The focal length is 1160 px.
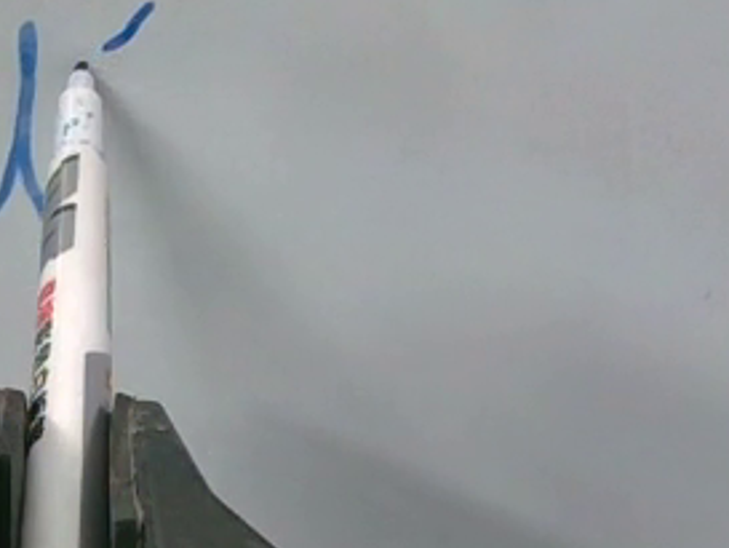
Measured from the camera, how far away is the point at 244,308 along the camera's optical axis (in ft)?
0.78

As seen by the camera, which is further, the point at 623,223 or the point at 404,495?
the point at 404,495

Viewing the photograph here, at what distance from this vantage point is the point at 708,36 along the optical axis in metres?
0.23

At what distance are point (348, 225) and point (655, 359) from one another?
74 millimetres

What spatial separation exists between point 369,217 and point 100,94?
58 mm

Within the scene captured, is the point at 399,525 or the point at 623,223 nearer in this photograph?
the point at 623,223

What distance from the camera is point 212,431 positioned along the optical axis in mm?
252

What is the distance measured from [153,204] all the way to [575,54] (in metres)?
0.08

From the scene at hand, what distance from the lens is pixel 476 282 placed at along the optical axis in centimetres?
24.4

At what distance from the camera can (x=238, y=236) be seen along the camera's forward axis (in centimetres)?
23.0

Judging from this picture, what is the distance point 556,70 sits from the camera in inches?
8.84

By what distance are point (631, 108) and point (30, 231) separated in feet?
0.38

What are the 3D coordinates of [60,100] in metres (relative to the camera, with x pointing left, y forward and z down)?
(0.057, 0.210, -0.033)

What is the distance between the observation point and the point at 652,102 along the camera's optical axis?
231 mm

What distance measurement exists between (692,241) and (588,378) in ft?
0.12

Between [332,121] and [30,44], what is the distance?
0.191ft

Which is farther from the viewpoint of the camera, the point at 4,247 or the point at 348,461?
the point at 348,461

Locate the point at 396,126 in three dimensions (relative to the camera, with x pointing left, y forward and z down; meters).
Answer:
(-0.005, 0.225, -0.028)

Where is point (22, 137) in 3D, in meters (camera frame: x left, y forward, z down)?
(0.065, 0.213, -0.026)

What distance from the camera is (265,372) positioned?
247mm

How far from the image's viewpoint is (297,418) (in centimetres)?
25.4
